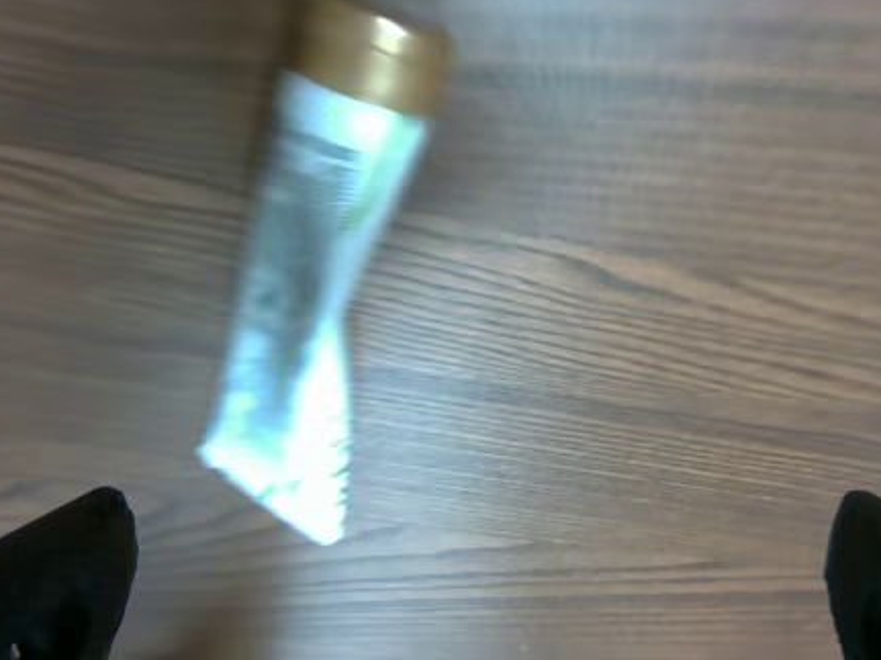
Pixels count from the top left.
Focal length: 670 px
To face the gold cap head-on, the hand should translate 2.9 cm to the left and 4.9 cm up.
Counting only the direction the gripper points, the gold cap is ahead of the jaw tips by 13.6 cm.
